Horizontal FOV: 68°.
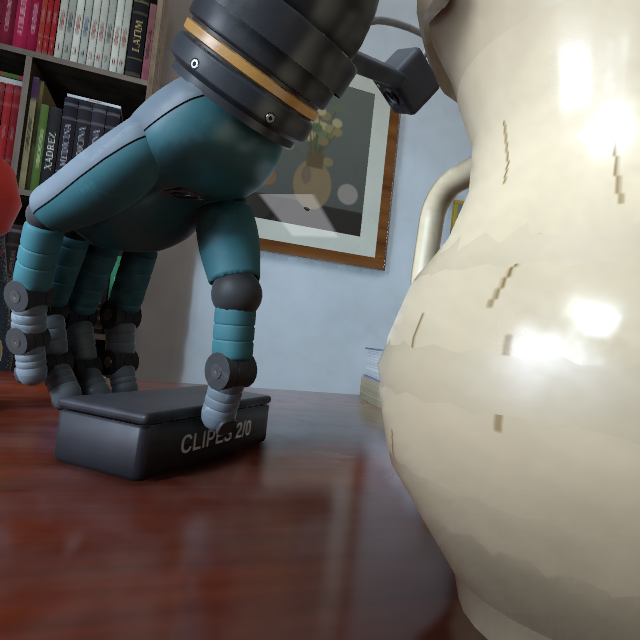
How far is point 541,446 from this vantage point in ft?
0.264

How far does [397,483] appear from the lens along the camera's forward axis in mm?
231

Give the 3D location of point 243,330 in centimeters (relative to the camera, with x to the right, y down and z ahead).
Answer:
(-3.3, 0.5, 20.8)

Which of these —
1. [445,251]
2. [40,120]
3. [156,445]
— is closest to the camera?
[445,251]

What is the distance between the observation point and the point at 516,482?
84mm

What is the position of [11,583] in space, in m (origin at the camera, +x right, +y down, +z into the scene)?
(-0.073, 0.062, 0.113)

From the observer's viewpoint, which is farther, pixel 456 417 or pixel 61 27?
pixel 61 27

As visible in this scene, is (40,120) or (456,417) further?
(40,120)

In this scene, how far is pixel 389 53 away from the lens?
6.669 ft

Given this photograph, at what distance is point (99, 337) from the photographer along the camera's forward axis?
1.352 meters

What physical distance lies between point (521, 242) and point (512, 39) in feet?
0.165

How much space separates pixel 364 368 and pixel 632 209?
1.917 meters

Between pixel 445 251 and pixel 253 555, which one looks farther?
pixel 253 555

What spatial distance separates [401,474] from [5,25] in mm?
1712

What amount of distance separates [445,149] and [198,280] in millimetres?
1226

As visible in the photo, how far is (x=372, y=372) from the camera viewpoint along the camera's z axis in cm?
56.5

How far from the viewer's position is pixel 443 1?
123 millimetres

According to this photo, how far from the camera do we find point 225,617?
0.356 feet

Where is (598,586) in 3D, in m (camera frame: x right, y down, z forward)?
(0.048, 0.046, 0.082)

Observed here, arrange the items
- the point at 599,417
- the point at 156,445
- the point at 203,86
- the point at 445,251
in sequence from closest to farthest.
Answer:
1. the point at 599,417
2. the point at 445,251
3. the point at 203,86
4. the point at 156,445

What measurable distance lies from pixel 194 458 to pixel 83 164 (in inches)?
5.27

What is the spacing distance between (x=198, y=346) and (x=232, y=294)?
1631 millimetres

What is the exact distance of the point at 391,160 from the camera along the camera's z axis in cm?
199.9
